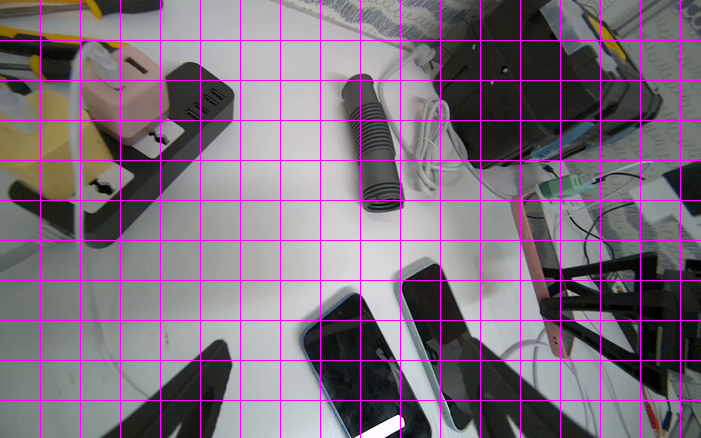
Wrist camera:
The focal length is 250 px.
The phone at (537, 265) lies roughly 25.0 cm from the fingertips.
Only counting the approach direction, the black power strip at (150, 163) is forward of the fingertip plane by 10.9 cm.
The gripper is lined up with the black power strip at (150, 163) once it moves 14.0 cm to the left and 3.9 cm up.
